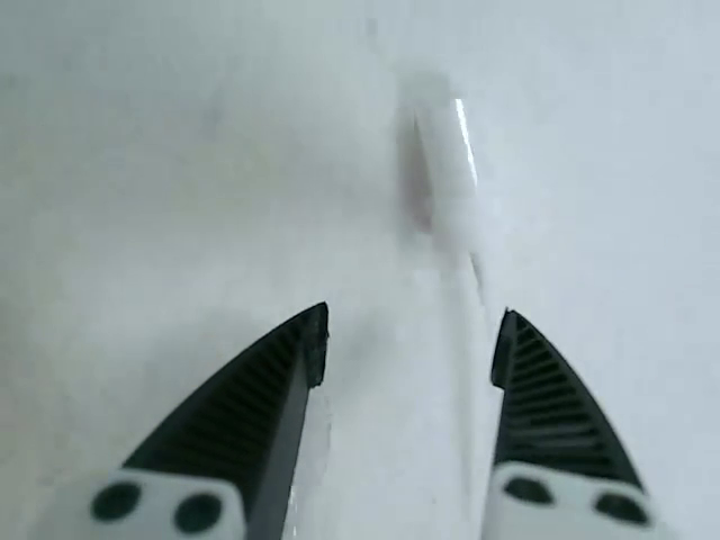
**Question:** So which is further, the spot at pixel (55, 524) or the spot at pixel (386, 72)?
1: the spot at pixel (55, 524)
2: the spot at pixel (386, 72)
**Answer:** 2

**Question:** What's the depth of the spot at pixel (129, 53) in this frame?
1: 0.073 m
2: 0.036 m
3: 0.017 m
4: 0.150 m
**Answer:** 4

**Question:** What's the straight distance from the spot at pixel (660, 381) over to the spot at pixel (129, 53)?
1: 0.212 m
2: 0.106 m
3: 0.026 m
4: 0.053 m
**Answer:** 1

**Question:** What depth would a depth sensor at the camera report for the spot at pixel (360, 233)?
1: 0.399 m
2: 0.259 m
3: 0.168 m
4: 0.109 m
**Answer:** 3

